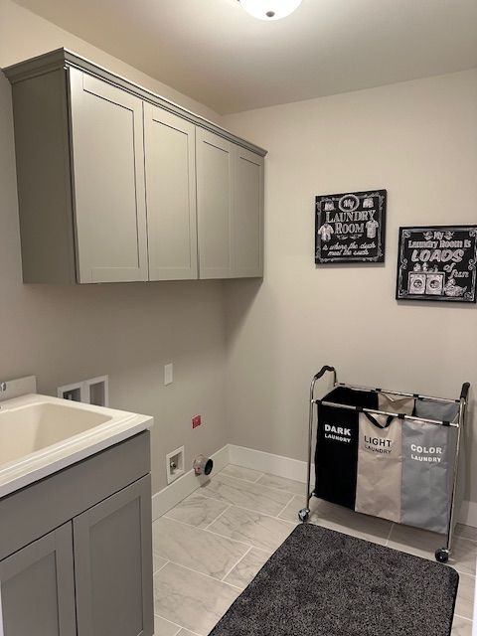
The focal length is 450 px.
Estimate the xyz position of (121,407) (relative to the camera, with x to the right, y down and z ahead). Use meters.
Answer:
(-0.63, 0.48, 2.40)

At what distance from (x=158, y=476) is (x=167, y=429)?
276 millimetres

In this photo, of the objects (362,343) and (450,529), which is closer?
(450,529)

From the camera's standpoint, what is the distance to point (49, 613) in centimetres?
130

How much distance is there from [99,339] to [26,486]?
43.6 inches

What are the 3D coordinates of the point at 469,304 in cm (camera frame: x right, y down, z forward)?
(129, -7, 248)

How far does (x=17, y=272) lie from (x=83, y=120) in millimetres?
666

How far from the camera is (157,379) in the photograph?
264 centimetres

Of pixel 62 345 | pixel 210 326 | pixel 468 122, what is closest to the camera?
pixel 62 345

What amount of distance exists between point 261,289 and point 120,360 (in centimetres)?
117

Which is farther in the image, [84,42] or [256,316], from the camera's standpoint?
[256,316]

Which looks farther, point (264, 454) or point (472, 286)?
point (264, 454)

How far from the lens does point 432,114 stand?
8.18 feet

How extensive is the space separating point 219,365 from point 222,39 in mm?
2035

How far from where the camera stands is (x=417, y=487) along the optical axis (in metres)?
2.28

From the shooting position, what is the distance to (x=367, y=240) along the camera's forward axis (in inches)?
106

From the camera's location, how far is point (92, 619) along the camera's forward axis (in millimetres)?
1446

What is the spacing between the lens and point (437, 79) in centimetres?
246

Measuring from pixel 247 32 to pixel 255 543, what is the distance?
2.54 m

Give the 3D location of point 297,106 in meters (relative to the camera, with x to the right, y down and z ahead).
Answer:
(0.38, -1.36, 2.86)

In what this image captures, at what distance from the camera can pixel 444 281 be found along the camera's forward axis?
8.23 ft

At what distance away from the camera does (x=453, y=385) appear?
257cm

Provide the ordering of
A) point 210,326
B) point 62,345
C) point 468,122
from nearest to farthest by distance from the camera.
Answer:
point 62,345 → point 468,122 → point 210,326
